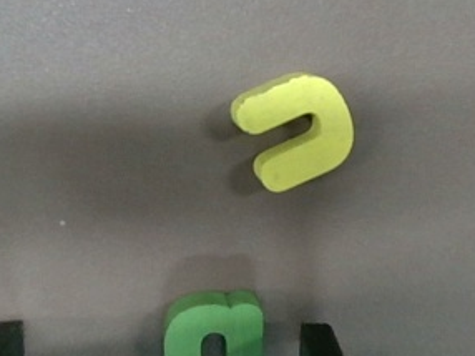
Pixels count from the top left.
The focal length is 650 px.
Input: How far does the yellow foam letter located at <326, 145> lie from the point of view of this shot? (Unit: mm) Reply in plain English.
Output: Approximately 144 mm.
